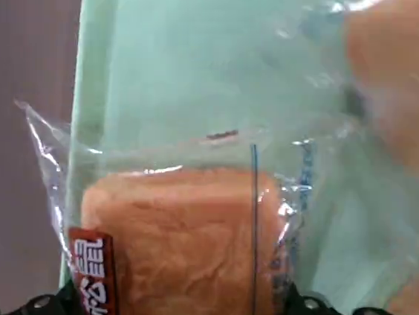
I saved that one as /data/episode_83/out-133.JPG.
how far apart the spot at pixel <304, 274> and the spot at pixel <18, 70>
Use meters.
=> 0.170
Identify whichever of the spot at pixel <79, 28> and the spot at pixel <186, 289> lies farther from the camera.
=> spot at pixel <79, 28>
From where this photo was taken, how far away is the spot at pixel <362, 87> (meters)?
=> 0.126
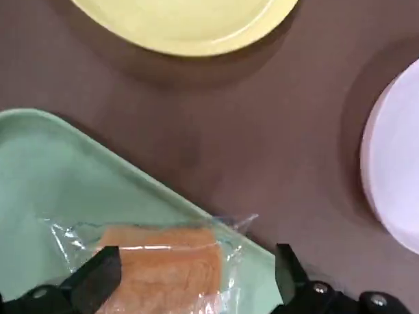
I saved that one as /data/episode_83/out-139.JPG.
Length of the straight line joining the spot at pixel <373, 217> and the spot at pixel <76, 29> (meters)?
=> 0.276
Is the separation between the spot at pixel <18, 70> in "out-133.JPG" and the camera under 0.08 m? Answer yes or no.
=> no
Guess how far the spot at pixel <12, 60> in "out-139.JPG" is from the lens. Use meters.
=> 0.165
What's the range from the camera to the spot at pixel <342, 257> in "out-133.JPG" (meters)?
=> 0.139
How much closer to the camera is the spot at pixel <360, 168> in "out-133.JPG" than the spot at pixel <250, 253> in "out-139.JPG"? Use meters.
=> 0.076
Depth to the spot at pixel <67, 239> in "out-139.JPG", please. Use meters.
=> 0.176
